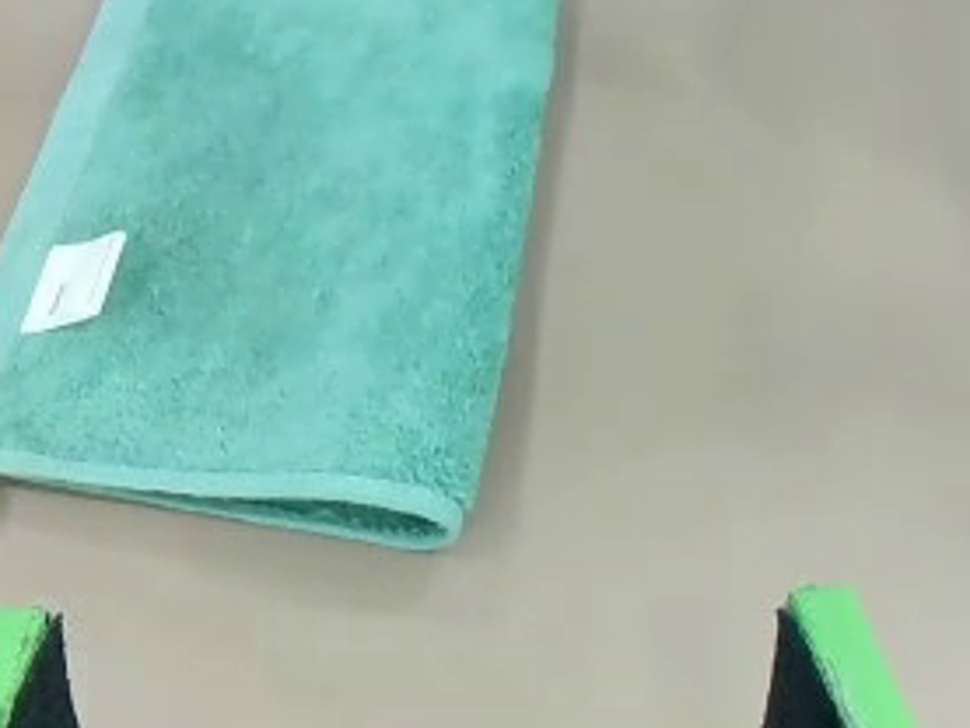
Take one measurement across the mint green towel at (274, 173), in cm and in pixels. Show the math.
Actual size ≈ 16.5 cm
Edges: (51, 138), (525, 214)
Size in pixels = √((525 - 51)² + (214 - 138)²) = 480 px
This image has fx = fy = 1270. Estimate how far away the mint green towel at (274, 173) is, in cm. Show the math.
Depth = focal length × actual size / size in pixels = 1270 × 16.5 / 480 = 43.7 cm
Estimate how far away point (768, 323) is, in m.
0.40
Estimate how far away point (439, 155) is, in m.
0.42
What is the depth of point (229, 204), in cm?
40.8
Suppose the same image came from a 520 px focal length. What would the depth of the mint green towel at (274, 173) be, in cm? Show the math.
Depth = focal length × actual size / size in pixels = 520 × 16.5 / 480 = 17.9 cm
